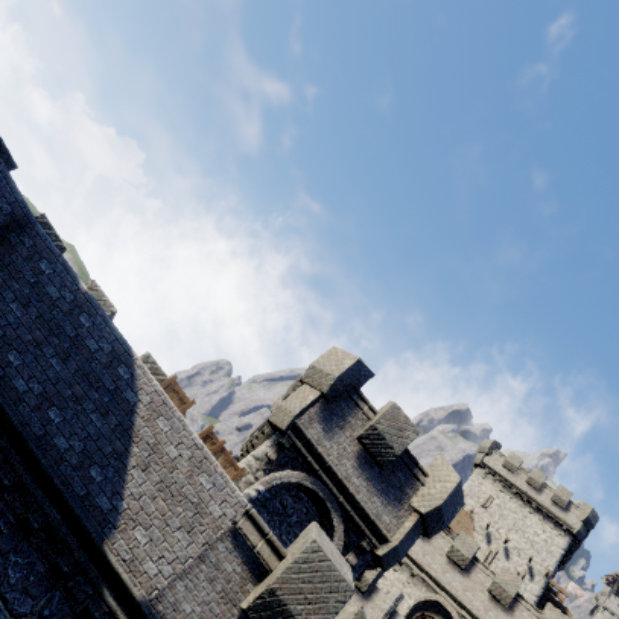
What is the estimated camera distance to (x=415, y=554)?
31.6 metres

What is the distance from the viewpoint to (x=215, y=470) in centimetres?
1091

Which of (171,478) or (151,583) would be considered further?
(171,478)

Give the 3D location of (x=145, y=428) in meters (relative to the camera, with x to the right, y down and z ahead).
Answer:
(-3.44, 2.50, 10.86)

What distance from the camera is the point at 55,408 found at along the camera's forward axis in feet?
34.6

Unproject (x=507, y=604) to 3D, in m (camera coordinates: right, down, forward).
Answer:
(11.82, 17.37, 28.88)

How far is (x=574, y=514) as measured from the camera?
43986mm

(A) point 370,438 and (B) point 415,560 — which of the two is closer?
(A) point 370,438

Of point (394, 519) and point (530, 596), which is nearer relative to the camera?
point (394, 519)

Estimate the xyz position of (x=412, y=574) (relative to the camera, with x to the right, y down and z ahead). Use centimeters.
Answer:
(662, 1646, 3092)

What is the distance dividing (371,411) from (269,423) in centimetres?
354

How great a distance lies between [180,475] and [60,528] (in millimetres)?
2259

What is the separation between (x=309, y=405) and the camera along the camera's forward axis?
16.4m

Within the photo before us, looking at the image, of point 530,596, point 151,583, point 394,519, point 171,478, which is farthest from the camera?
point 530,596

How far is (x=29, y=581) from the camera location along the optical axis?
31.6ft

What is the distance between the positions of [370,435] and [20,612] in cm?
996

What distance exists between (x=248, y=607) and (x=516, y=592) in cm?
2610

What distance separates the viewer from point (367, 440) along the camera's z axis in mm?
16239

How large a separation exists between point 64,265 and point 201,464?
18.3ft

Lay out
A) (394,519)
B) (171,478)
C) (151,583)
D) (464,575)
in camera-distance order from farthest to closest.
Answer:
(464,575)
(394,519)
(171,478)
(151,583)

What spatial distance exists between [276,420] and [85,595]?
736cm

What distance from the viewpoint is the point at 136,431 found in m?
10.8

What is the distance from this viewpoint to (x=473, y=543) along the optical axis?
31.2 metres
